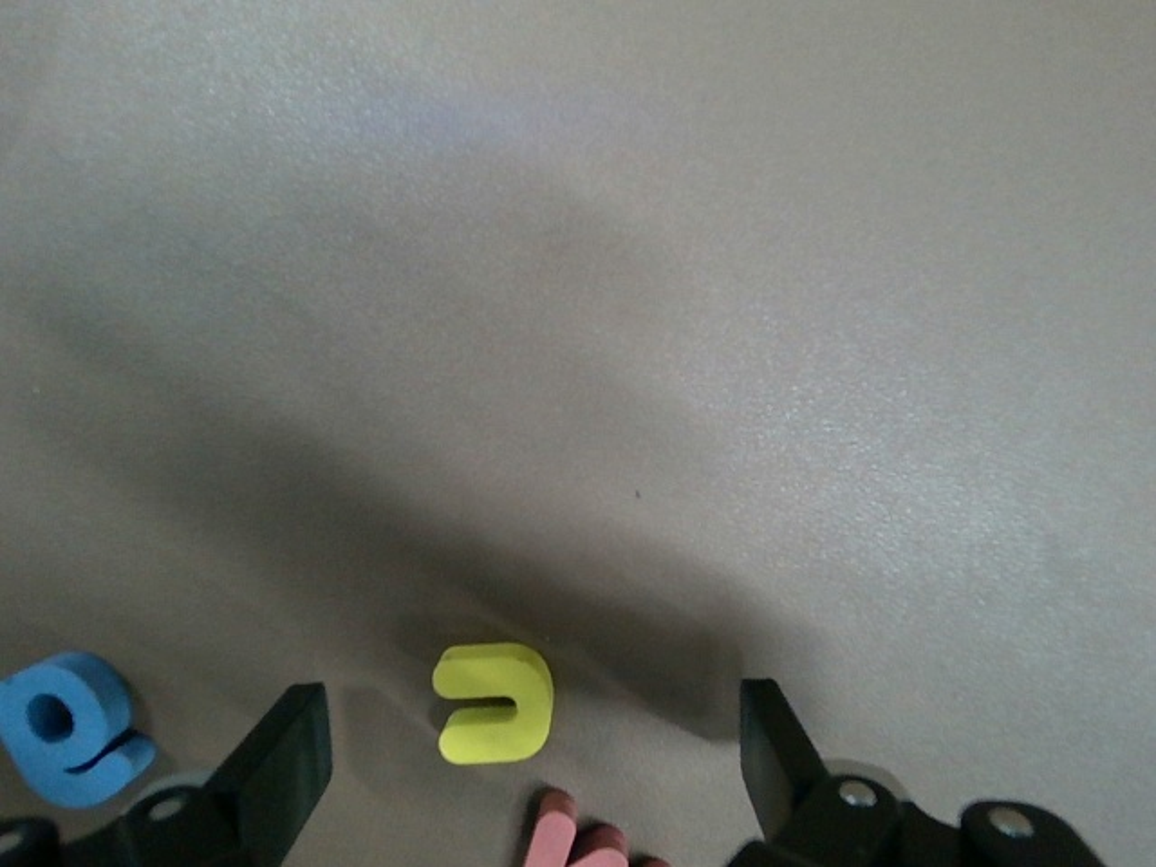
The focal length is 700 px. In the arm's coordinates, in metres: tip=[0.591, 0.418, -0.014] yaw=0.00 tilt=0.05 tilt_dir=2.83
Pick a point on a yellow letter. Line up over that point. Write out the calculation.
Yellow letter: at (530, 698)
Spot straight below the gripper: (535, 690)
Gap right in the picture ~ 0.000 m
Gap up in the picture ~ 0.007 m
Picture right, in the arm's axes = (cos(yaw), sin(yaw)) = (cos(0.00), sin(0.00)) = (1.000, 0.000)
Picture up, in the arm's axes = (-sin(yaw), cos(yaw)) = (0.000, 1.000)
Move = gap right * picture right + gap up * picture up = 0.000 * (1.000, 0.000) + 0.007 * (0.000, 1.000) = (0.000, 0.007) m
Target = tip + move = (0.591, 0.418) + (0.000, 0.007) = (0.591, 0.425) m
Distance to move = sqrt(0.000**2 + 0.007**2) = 0.007 m
Lined up already (within 0.02 m)? 0.007 < 0.02, so yes
